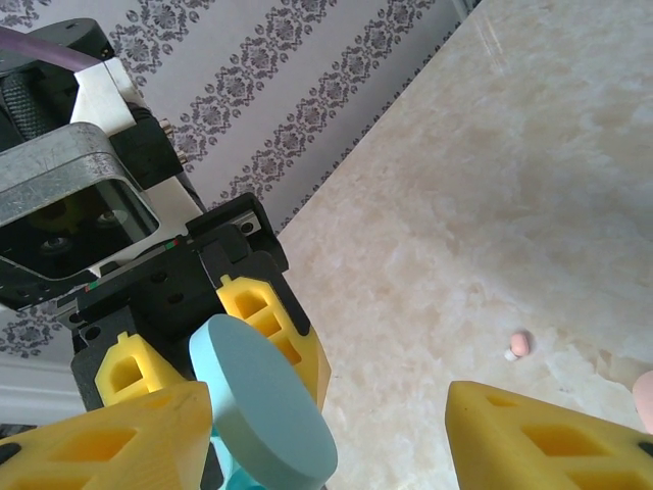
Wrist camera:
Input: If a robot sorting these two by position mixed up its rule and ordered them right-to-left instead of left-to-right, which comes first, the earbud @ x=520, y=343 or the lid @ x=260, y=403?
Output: The earbud
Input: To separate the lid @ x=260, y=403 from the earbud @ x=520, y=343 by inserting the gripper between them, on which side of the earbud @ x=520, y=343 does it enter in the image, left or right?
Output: Left
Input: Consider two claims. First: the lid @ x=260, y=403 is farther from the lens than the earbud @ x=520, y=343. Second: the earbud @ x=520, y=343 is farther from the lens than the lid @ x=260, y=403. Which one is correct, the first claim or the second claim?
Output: The second claim
